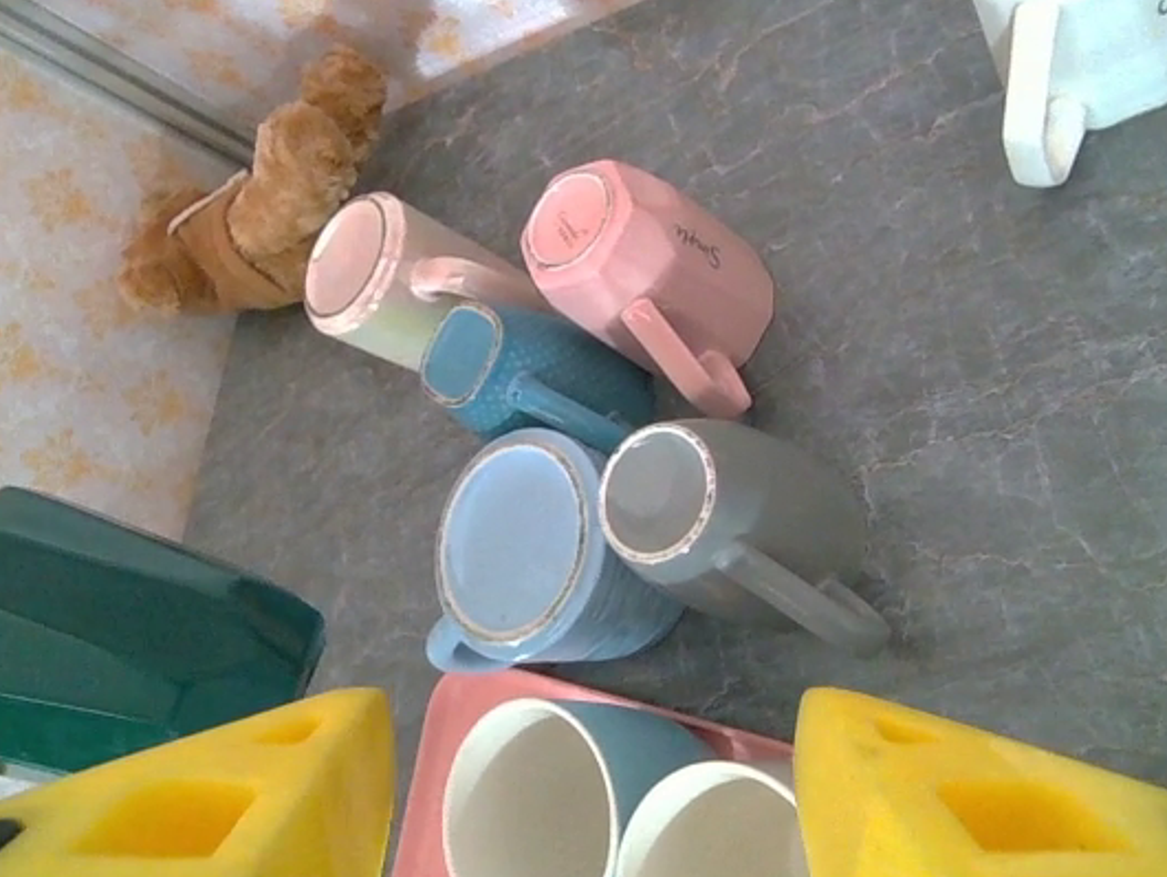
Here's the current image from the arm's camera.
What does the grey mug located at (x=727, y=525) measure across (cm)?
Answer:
I'd put it at 7.3 centimeters.
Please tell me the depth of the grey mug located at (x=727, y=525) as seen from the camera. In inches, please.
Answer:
It's about 11.9 inches away.
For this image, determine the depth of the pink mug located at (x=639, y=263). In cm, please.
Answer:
Maybe 36.4 centimeters.
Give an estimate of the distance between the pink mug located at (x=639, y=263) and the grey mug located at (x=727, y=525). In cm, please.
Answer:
The distance is about 12.3 centimeters.
